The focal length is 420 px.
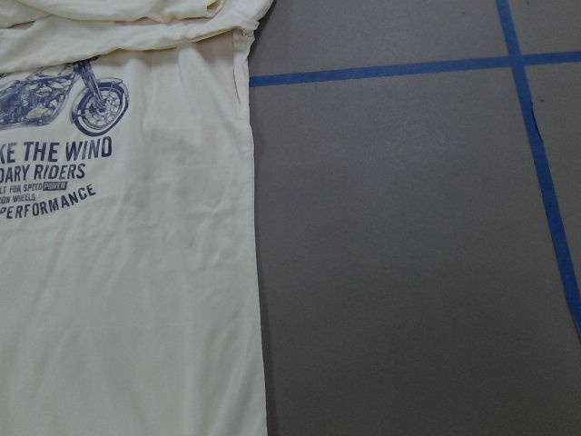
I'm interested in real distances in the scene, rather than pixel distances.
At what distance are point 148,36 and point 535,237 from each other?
1.132 ft

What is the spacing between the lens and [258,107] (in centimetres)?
33.9

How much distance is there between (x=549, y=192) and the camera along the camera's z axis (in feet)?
0.979

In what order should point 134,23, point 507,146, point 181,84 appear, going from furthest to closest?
1. point 134,23
2. point 181,84
3. point 507,146

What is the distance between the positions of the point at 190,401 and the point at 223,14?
11.89 inches

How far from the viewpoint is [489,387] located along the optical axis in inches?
10.35

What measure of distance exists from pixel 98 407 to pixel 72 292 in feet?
0.262

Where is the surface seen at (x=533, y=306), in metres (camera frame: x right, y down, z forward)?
(0.159, 0.059, 0.276)

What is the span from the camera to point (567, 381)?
0.260m

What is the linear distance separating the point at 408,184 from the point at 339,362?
0.135m

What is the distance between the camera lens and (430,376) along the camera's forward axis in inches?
10.52

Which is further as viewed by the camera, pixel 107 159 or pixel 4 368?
pixel 107 159

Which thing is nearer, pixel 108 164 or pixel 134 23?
pixel 108 164

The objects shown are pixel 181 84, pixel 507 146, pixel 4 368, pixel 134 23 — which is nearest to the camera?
pixel 4 368

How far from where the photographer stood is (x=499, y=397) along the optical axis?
0.855 feet

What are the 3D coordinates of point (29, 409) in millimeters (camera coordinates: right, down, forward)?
(-169, 124, 269)

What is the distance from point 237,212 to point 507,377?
21.0 cm

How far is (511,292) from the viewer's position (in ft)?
0.916

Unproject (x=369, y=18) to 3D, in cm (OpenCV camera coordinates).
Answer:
(6.6, -16.9, 35.7)

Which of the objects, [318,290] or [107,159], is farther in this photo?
[107,159]

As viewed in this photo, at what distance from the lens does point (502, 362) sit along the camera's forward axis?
26.7 cm

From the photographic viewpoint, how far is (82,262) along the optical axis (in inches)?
11.95

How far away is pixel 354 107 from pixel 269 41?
0.320 feet
